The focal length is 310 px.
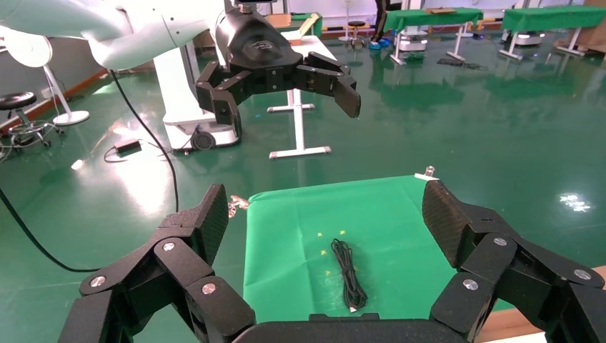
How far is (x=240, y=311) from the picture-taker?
2.98 inches

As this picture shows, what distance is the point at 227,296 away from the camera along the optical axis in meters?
0.080

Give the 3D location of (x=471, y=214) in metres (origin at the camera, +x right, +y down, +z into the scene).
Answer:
(0.063, 0.015, 0.118)

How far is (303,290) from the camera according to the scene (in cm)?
76.3

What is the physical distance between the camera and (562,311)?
0.281 feet

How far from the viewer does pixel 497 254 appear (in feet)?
0.306

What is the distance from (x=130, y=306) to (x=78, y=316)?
17mm

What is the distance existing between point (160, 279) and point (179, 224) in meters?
0.023

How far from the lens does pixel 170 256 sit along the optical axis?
0.096 m

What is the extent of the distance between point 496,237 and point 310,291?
0.710 metres

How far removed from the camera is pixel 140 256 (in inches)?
3.84

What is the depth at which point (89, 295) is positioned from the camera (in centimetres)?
8.2

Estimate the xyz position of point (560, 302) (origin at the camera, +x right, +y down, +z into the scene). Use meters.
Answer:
(0.072, 0.036, 0.087)

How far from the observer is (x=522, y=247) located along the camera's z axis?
0.100m

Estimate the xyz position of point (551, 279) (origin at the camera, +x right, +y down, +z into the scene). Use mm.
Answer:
(72, 31, 90)
